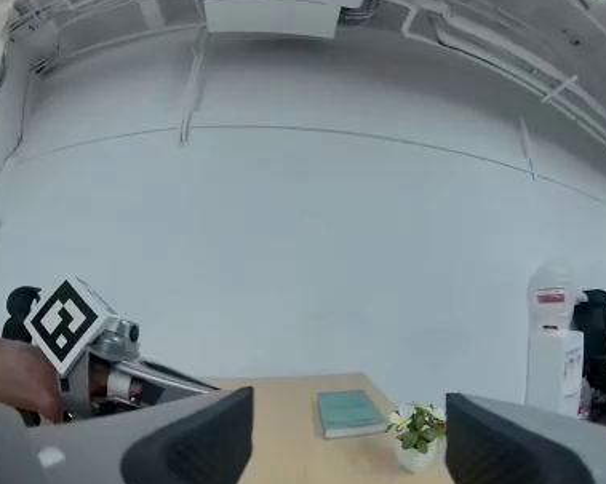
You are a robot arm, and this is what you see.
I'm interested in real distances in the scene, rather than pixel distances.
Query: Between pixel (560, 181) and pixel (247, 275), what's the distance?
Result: about 2.586 m
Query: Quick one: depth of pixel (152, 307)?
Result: about 1.106 m
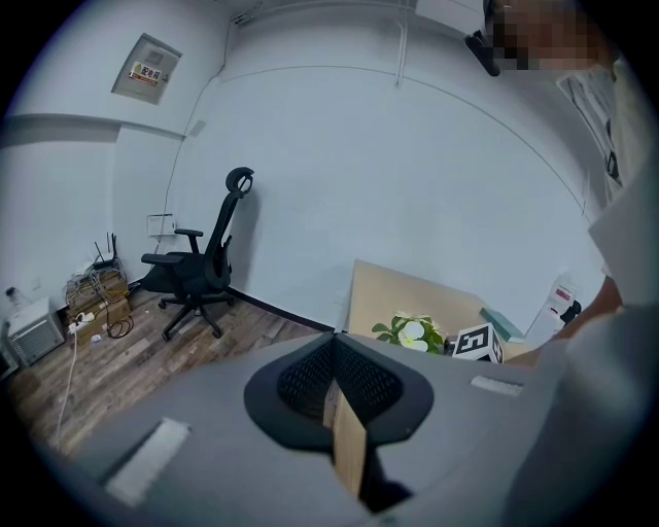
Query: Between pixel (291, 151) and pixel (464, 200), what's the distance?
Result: about 1.172 m
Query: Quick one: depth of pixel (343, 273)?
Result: about 1.072 m
